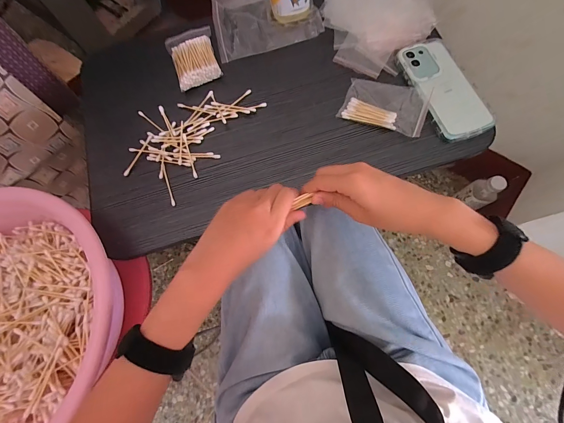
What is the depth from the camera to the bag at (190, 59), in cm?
44.3
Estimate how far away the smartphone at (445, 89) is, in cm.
39.9
